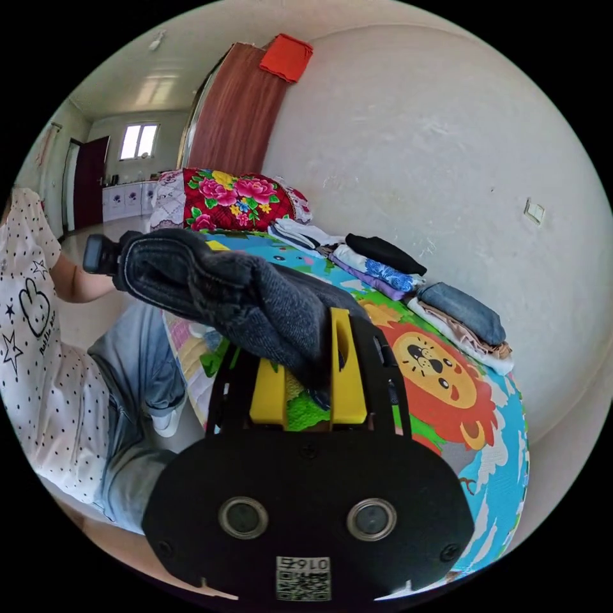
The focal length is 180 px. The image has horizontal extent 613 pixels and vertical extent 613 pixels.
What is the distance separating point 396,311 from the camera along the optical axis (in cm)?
71.7

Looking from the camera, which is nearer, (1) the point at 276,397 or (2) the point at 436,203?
(1) the point at 276,397

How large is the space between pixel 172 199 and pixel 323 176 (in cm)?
123.1

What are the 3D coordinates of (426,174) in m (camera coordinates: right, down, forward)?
(0.768, -0.905, 0.814)

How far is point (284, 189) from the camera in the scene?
132.8 cm

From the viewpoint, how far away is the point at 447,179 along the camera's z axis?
2.409 feet

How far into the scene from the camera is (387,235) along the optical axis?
1.153 m

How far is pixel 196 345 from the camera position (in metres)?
0.366

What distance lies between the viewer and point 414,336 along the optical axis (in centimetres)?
57.5

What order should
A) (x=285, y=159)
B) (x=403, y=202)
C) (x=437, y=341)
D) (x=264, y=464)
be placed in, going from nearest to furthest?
(x=264, y=464) < (x=437, y=341) < (x=403, y=202) < (x=285, y=159)

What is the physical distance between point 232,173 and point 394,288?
206.1 cm

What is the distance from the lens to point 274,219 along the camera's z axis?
1.210 meters

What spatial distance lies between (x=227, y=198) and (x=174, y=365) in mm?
1074

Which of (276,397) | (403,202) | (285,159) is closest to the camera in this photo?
(276,397)

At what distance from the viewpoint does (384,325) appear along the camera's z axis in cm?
58.0

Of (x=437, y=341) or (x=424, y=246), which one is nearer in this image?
(x=437, y=341)

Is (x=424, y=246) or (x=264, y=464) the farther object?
(x=424, y=246)

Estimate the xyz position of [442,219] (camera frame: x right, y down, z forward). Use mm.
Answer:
(848, -584, 861)

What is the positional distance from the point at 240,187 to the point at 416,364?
1.544m

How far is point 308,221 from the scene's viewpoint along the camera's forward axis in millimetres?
1485

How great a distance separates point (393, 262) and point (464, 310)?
412 millimetres

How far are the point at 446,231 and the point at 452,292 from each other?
0.419 m

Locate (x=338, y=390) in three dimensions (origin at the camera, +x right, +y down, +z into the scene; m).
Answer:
(0.012, 0.031, 0.067)
